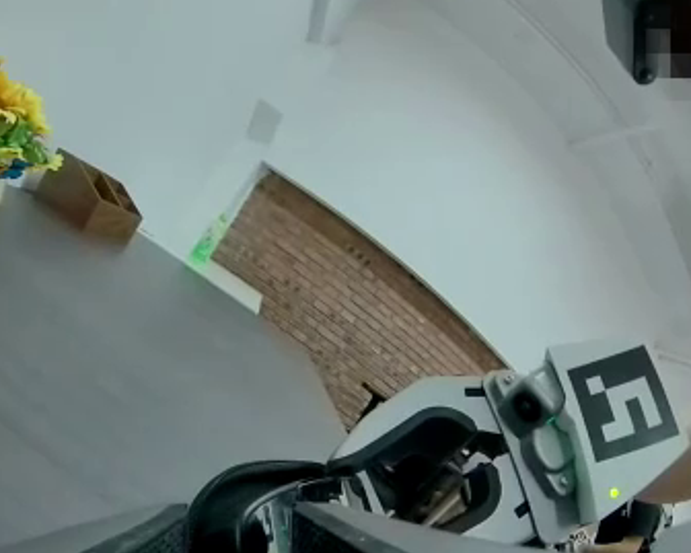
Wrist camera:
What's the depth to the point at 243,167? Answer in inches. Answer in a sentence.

The estimated depth of the point at 243,167 from the camera is 69.5 inches.

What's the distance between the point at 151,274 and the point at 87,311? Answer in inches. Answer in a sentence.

A straight line from the point at 151,274 to the point at 87,311 would be 12.6 inches long.

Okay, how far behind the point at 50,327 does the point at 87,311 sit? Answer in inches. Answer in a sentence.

The distance from the camera to the point at 87,311 exceeds that to the point at 50,327 by 2.5 inches.

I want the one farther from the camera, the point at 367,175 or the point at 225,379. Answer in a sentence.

Looking at the point at 367,175 and the point at 225,379, the one further back is the point at 367,175.

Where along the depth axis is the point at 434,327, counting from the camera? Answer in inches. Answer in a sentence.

The point at 434,327 appears at a camera distance of 91.2 inches.

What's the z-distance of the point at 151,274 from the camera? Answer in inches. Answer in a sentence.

Judging by eye, the point at 151,274 is 20.4 inches from the camera.

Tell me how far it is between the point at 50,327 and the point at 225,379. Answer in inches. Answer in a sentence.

The real-world distance between the point at 50,327 and the point at 225,379 is approximately 7.9 inches.

